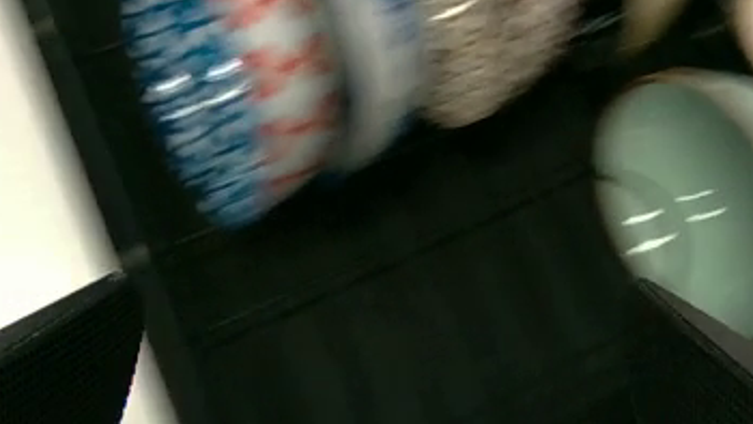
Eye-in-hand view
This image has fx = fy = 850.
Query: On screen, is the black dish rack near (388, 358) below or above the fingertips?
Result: The black dish rack near (388, 358) appears below the fingertips in the image.
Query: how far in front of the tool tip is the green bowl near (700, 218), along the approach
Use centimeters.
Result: Approx. 15.6 centimeters.
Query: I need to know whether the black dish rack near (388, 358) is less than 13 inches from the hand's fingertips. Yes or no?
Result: yes
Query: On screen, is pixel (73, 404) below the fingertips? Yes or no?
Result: Yes.
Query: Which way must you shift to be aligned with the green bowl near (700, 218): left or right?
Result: The green bowl near (700, 218)? right.
